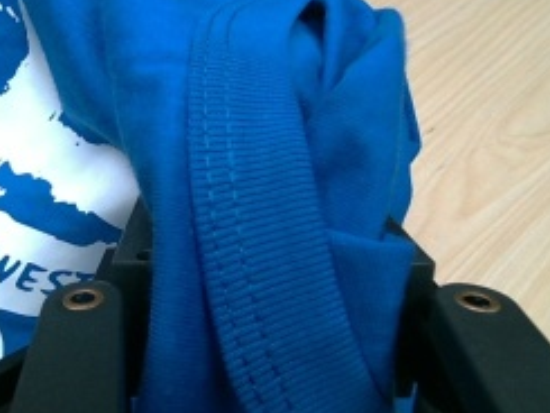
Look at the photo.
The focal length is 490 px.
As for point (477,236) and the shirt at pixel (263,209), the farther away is point (477,236).
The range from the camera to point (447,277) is 0.30 m.
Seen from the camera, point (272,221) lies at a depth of 0.07 m.
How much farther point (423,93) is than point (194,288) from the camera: 0.33 m.
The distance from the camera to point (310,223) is 0.07 m.
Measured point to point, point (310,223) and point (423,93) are 0.36 m apart.
